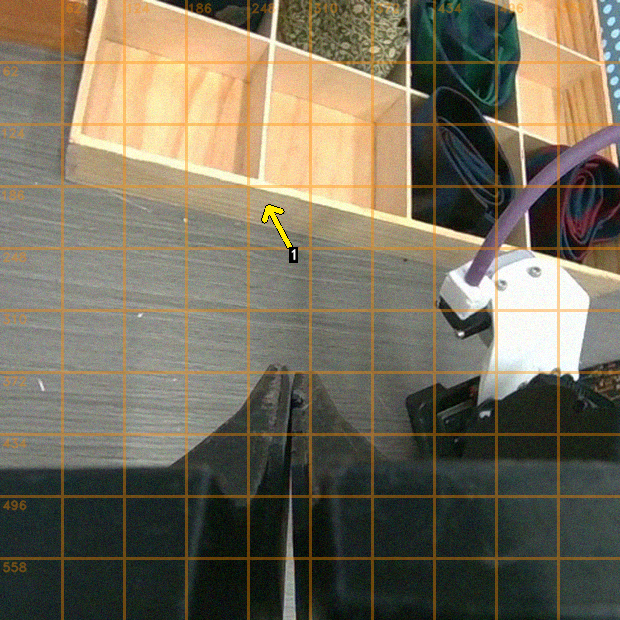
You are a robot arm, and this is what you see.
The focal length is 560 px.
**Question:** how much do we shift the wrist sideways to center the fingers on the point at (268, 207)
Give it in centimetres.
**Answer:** Left 1.7 centimetres

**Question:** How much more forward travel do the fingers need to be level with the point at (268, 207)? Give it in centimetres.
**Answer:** Approx. 20.6 centimetres

